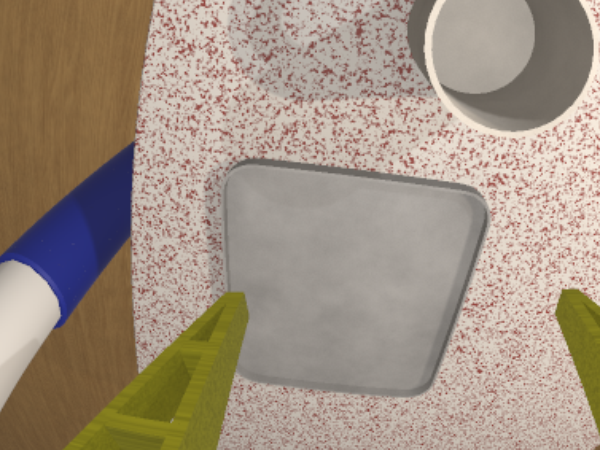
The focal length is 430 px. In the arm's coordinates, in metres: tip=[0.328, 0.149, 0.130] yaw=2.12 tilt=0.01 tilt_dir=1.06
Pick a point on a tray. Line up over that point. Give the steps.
Tray: pixel (347, 274)
Where the gripper would land: (384, 119)
Gap right in the image ~ -0.025 m
Gap up in the image ~ -0.115 m
Image right, in the arm's axes = (cos(yaw), sin(yaw)) = (cos(2.12), sin(2.12)) = (-0.522, 0.853)
Image up, in the arm's axes = (-sin(yaw), cos(yaw)) = (-0.853, -0.522)
Move = gap right * image right + gap up * image up = -0.025 * (-0.522, 0.853) + (-0.115) * (-0.853, -0.522) = (0.111, 0.039) m
Target = tip + move = (0.328, 0.149) + (0.111, 0.039) = (0.439, 0.188) m
Distance to move = sqrt(0.111**2 + 0.039**2) = 0.118 m
Lined up to begin with (within 0.02 m)? 0.118 >= 0.02, so no
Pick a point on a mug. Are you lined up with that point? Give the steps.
Mug: pixel (498, 35)
Where the gripper would land: (384, 119)
Gap right in the image ~ 0.066 m
Gap up in the image ~ 0.054 m
Image right, in the arm's axes = (cos(yaw), sin(yaw)) = (cos(2.12), sin(2.12)) = (-0.522, 0.853)
Image up, in the arm's axes = (-sin(yaw), cos(yaw)) = (-0.853, -0.522)
Move = gap right * image right + gap up * image up = 0.066 * (-0.522, 0.853) + 0.054 * (-0.853, -0.522) = (-0.081, 0.028) m
Target = tip + move = (0.328, 0.149) + (-0.081, 0.028) = (0.247, 0.177) m
Distance to move = sqrt((-0.081)**2 + 0.028**2) = 0.086 m
Lined up (within 0.02 m)? 0.086 >= 0.02, so no
